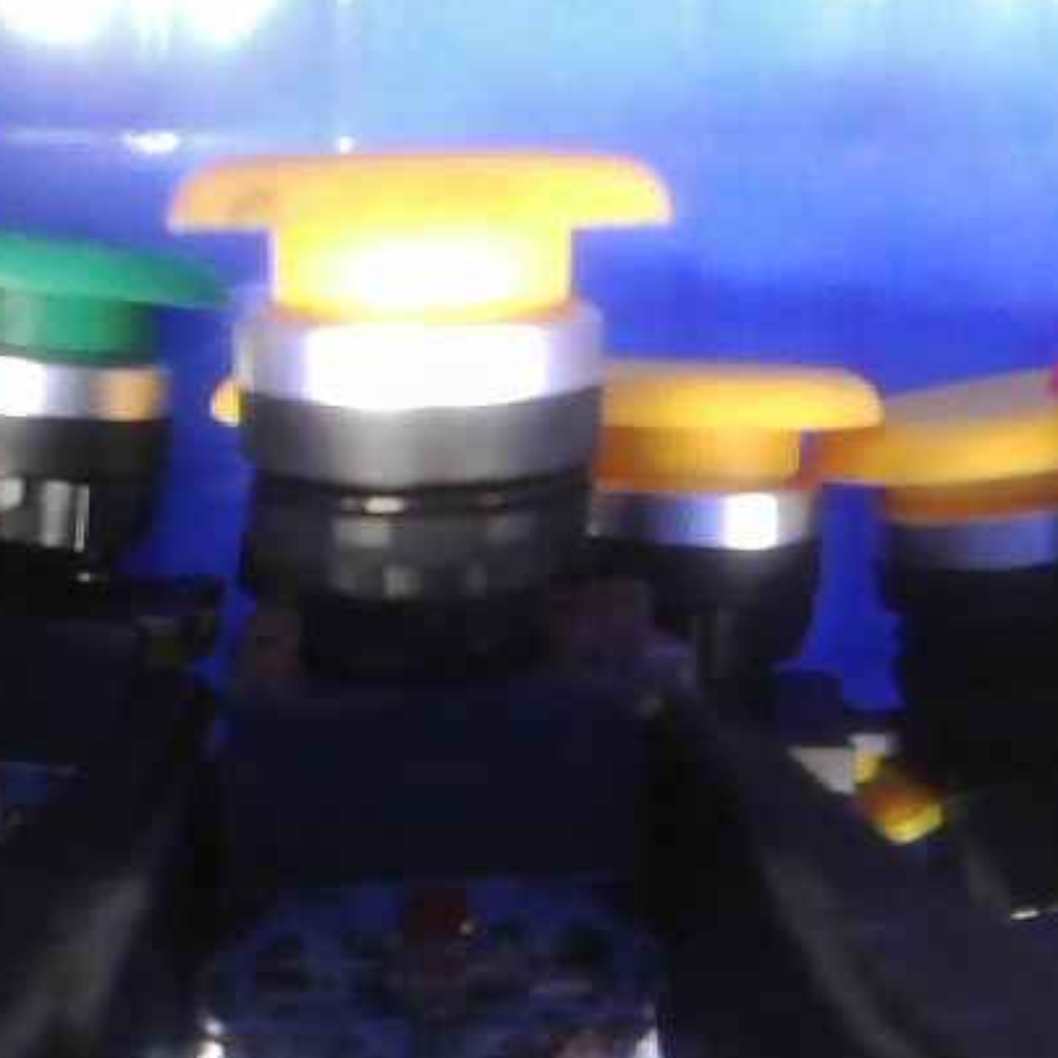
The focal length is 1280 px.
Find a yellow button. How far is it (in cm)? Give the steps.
Position in the image: (690, 425)
Edges: (738, 365), (738, 488)
Apparent size = 488 - 365 = 123 px
Physical size: about 1.3 cm
Distance from the camera = focal length * physical size / apparent size = 1280 * 1.3 / 123 = 13.5 cm
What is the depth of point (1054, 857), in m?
0.131
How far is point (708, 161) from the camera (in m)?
0.160
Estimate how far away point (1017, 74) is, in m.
0.158
